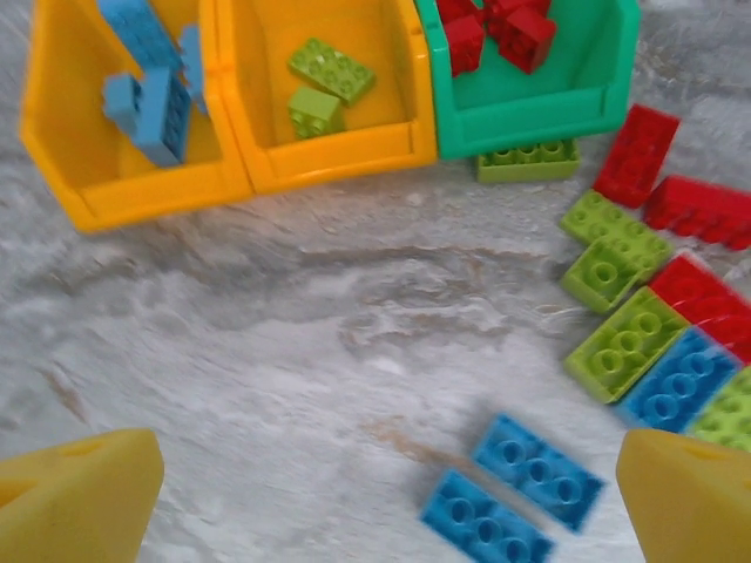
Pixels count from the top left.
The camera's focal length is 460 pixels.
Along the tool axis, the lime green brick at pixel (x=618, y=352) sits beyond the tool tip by 14.8cm.
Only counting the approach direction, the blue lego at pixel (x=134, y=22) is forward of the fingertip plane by 29.8cm.
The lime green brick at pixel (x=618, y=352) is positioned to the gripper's right.
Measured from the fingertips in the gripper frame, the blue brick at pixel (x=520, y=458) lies 7.1cm right, 11.7cm down and 11.1cm forward.
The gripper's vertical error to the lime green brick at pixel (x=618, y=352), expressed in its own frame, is 7.5cm down.
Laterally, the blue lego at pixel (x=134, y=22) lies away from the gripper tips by 17.9cm left.
